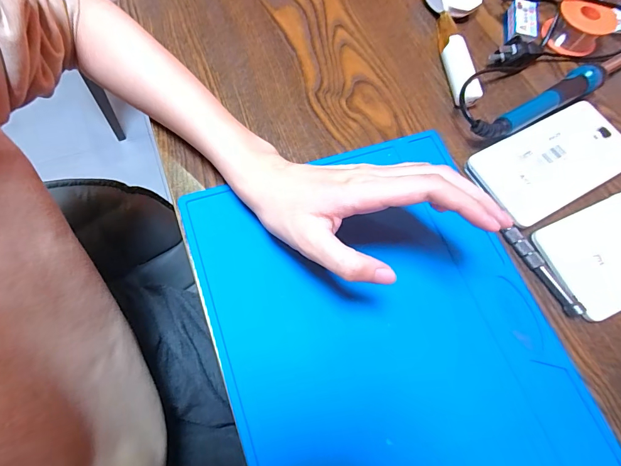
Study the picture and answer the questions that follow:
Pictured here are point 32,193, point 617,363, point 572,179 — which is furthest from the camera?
point 572,179

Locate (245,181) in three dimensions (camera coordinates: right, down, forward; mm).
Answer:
(-45, -35, 247)

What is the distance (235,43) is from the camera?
1.143 ft

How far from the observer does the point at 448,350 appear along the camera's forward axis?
10.38 inches

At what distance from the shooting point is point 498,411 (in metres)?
0.255

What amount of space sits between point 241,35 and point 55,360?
0.330m

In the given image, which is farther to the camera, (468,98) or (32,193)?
(468,98)

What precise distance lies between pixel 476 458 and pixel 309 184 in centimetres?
20.2

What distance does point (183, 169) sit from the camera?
29.2 centimetres

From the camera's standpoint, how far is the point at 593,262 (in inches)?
11.89

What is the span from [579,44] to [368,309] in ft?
1.161

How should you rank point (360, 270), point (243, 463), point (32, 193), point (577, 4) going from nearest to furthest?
point (360, 270)
point (32, 193)
point (577, 4)
point (243, 463)

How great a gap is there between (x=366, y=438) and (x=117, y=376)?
0.229 m

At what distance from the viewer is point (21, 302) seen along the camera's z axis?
228 millimetres

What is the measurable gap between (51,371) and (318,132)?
11.34 inches

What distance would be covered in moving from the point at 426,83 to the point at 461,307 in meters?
0.212

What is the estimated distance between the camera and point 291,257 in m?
0.275

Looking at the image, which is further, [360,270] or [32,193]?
[32,193]

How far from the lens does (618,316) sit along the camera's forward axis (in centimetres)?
29.4

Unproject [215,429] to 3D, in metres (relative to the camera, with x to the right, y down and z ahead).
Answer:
(-0.118, 0.243, 0.445)

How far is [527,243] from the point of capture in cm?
29.9

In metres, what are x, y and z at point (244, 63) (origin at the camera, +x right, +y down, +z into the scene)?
(-0.063, -0.159, 0.341)

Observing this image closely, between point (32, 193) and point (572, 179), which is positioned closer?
point (32, 193)
